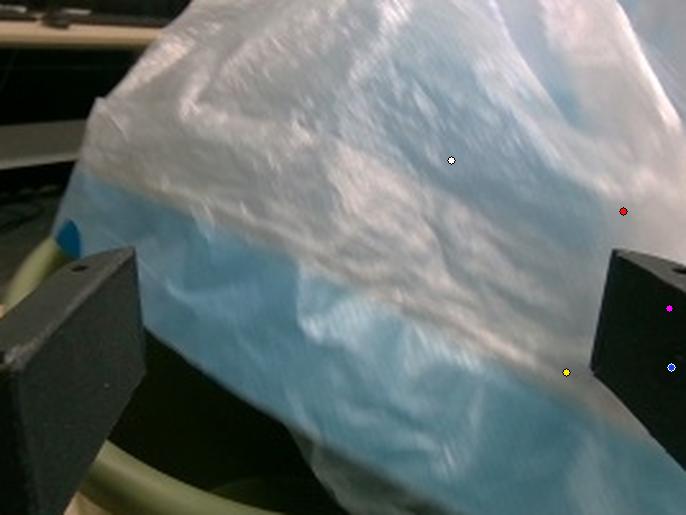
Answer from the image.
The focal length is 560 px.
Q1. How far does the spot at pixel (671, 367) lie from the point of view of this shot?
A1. Its depth is about 8.8 centimeters.

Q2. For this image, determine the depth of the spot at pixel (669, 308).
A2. It's about 8.7 centimeters away.

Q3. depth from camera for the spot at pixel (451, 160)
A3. The camera is 14.0 centimeters from the spot at pixel (451, 160).

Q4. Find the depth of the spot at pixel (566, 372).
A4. The spot at pixel (566, 372) sits about 11.3 centimeters away.

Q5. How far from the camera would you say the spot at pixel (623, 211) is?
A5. I'd say 12.0 centimeters.

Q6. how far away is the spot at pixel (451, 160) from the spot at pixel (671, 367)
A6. 7.1 centimeters

